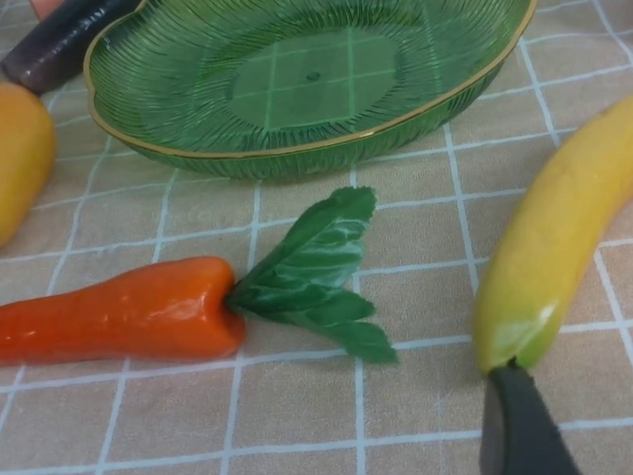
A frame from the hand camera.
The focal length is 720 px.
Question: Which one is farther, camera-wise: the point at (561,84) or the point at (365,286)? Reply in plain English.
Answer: Out of the point at (561,84) and the point at (365,286), the one further from the camera is the point at (561,84).

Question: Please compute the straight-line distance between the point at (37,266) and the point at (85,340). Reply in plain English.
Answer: The estimated distance from the point at (85,340) to the point at (37,266) is 87 mm.

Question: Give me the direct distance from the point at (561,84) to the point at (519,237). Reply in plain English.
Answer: The point at (519,237) lies at a distance from the point at (561,84) of about 146 mm.

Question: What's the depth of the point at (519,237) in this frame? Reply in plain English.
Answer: Relative to the camera, the point at (519,237) sits at a depth of 257 mm.

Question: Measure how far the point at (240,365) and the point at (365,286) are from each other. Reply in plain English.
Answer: The Euclidean distance from the point at (240,365) to the point at (365,286) measures 60 mm.

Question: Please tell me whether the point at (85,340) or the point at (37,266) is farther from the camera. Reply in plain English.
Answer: Of the point at (85,340) and the point at (37,266), the one with the larger depth is the point at (37,266).

